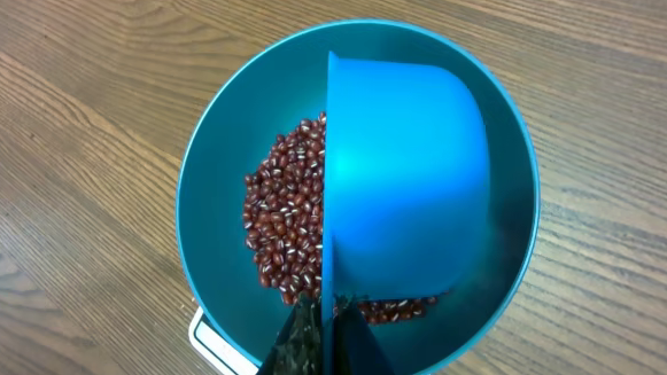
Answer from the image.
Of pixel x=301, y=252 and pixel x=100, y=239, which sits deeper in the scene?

Pixel x=100, y=239 is further away.

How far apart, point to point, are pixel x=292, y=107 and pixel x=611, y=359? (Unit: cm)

That's roughly 23.5cm.

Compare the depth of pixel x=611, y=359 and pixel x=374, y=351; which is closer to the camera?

Pixel x=374, y=351 is in front.

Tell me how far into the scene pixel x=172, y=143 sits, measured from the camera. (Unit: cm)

Its depth is about 32.5cm.

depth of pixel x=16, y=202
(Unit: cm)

36.3cm.

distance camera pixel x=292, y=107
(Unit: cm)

Its depth is about 22.7cm.

